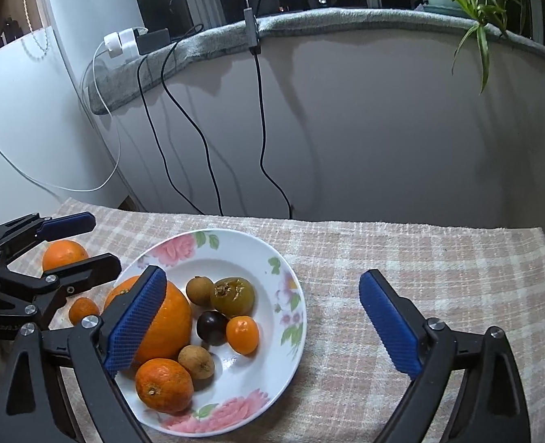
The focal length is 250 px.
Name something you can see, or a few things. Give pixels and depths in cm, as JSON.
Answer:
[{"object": "plate", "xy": [284, 334], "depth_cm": 15.6}, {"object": "tangerine", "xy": [164, 385], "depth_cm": 11.7}]

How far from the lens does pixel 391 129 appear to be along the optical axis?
32.5 cm

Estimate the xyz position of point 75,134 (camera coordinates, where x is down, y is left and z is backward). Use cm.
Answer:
(-19.1, 45.6, -42.1)

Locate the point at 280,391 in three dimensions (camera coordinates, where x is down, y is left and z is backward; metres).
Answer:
(0.099, -0.006, -0.122)

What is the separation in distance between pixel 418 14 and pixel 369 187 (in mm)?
295

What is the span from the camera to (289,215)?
521 mm

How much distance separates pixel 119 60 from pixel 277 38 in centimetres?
31.2

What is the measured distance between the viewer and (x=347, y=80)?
0.955ft

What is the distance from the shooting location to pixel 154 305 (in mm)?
94

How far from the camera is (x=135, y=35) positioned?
326 millimetres

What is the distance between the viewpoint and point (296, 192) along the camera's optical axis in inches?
18.49

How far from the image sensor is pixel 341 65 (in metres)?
0.277

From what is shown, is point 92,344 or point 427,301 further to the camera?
point 427,301

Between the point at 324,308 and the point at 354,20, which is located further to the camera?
the point at 354,20

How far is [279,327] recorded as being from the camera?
0.163 meters

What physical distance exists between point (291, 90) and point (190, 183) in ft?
1.018

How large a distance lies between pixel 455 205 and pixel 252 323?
42.9cm

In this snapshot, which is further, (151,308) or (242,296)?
(242,296)
